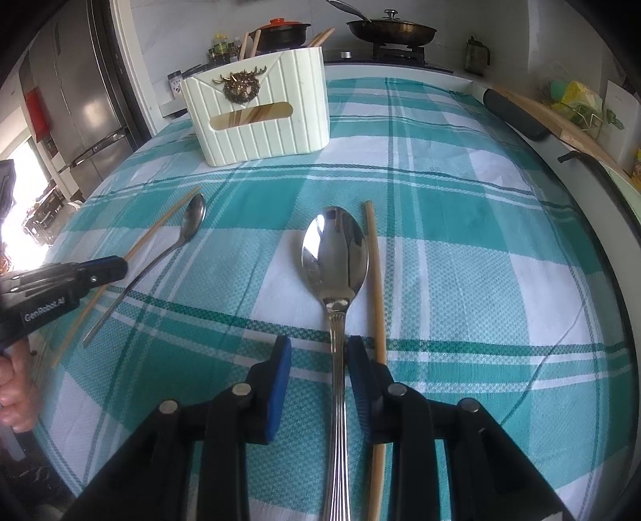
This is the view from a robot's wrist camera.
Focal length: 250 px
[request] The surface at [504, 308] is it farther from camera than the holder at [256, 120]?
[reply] no
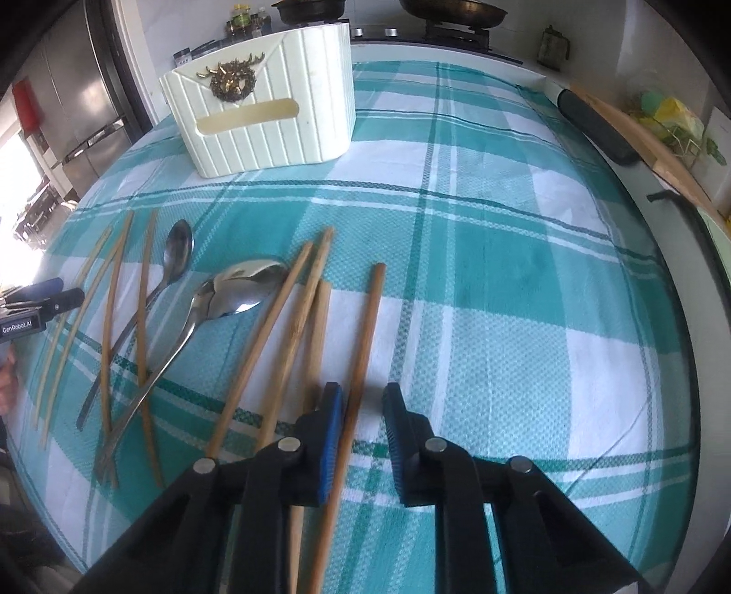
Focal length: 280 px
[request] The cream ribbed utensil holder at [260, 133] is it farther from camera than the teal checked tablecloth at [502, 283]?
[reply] yes
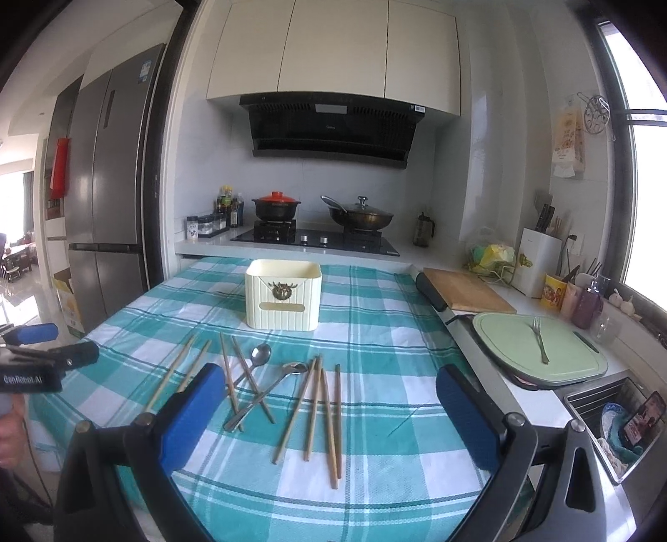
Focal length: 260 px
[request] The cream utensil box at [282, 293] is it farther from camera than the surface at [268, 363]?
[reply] yes
